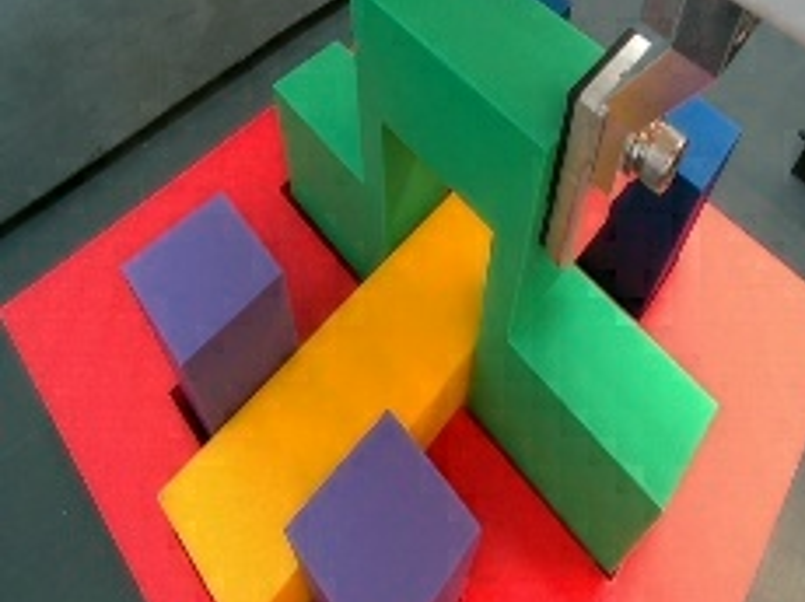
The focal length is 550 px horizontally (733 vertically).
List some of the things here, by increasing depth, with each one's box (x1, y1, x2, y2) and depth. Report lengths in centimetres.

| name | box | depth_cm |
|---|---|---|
| purple block | [122, 196, 298, 434] | 13.8 |
| blue block | [578, 98, 742, 318] | 19.4 |

